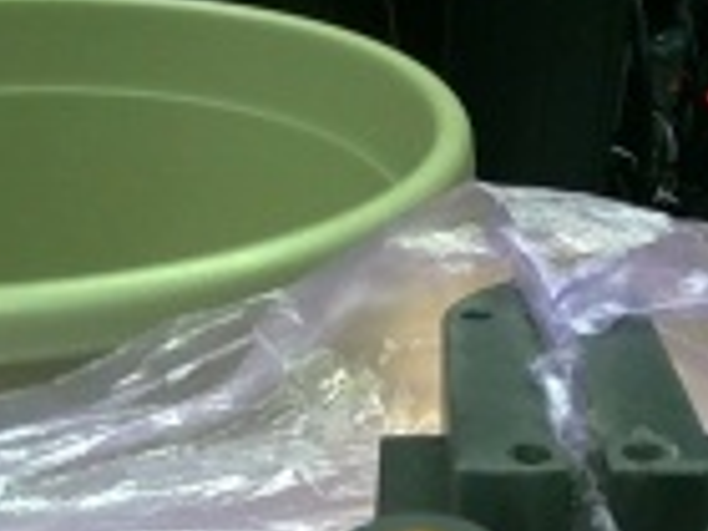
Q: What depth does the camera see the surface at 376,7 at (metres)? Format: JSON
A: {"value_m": 1.741}
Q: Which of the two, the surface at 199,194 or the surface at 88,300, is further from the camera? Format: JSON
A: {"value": "surface at 199,194"}
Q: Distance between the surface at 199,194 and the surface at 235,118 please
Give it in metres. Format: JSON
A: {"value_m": 0.029}
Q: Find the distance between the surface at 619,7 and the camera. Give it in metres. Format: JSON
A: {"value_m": 1.629}
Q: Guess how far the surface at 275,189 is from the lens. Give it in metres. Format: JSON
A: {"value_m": 0.349}
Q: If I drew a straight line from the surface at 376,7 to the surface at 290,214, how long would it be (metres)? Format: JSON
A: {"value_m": 1.451}
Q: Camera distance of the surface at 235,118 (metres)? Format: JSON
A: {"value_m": 0.355}
